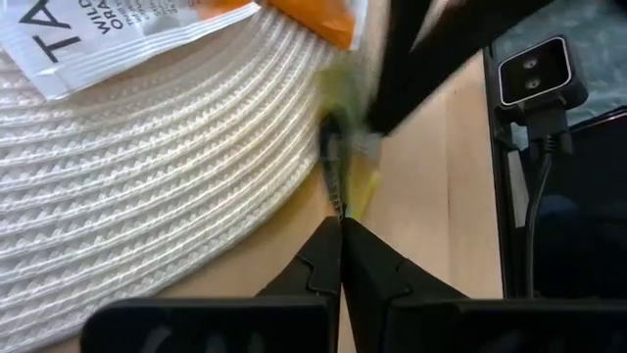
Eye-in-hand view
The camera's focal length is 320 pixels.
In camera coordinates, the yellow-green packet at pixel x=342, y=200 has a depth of 13.5 centimetres.
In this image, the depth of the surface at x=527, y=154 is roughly 22.0 centimetres.
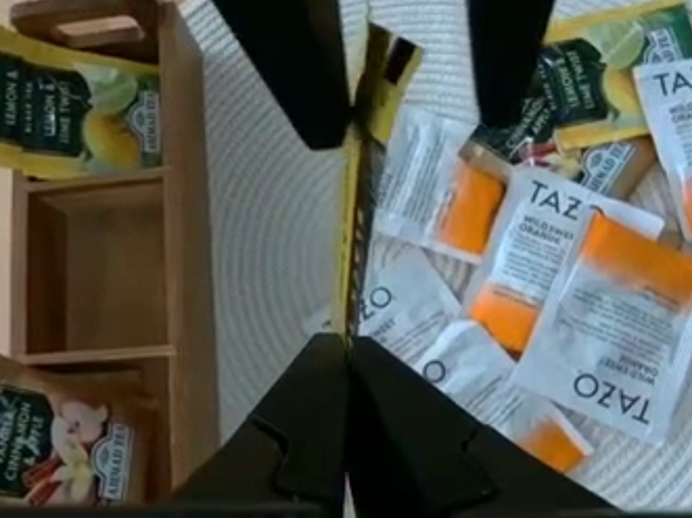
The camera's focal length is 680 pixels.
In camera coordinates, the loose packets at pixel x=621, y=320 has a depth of 29.7 centimetres.
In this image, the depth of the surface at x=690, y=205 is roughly 31.3 centimetres.
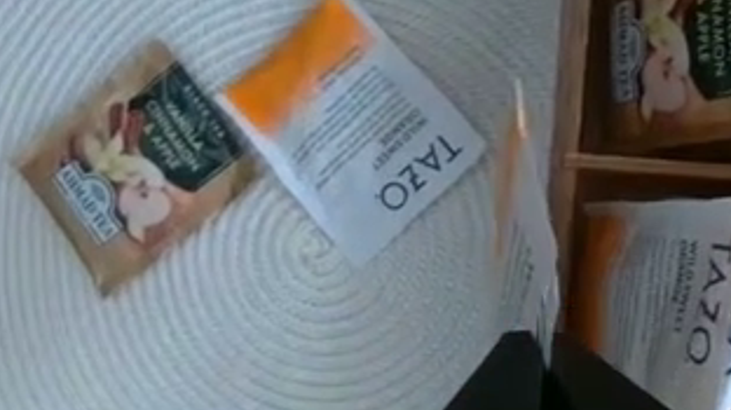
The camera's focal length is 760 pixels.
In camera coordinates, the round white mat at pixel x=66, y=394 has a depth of 30.4 centimetres.
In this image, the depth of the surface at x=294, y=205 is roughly 28.7 centimetres.
